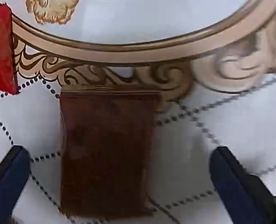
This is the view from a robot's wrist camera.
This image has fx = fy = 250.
The depth of the brown packet near (107, 154) is 15.8 centimeters.
The camera is separated from pixel (230, 21) by 13.3 centimeters.
The 3D distance between pixel (208, 13) and the brown packet near (107, 154) comes to 10.5 centimeters.
Looking through the camera, pixel (208, 13) is about 13.4 centimeters away.
